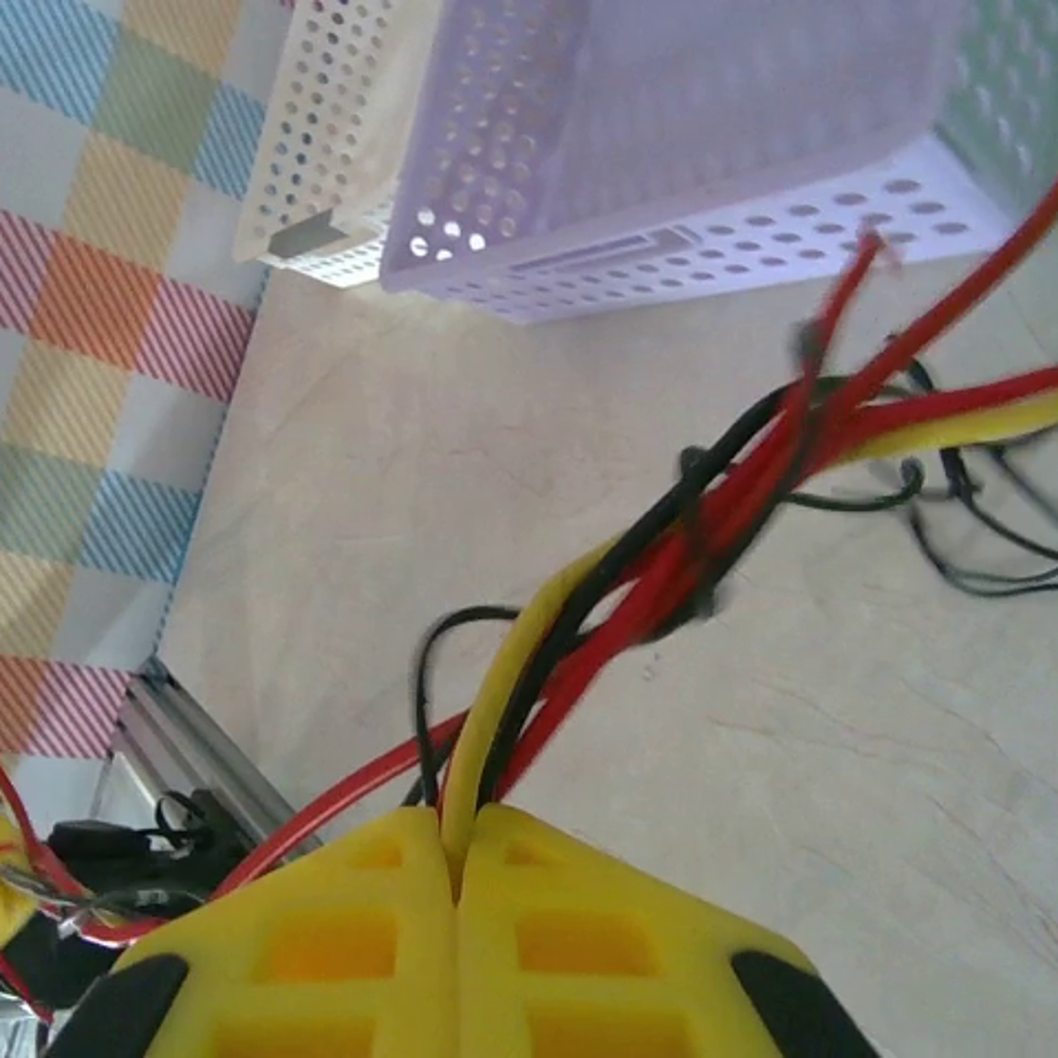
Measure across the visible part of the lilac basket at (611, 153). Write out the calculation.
Actual size ≈ 25.6 cm
Edge pixels: (406, 160), (1048, 160)
Size in pixels = 1048 - 406 = 642 px
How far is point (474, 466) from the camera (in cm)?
45.2
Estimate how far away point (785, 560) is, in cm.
29.8
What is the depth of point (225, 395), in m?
0.80
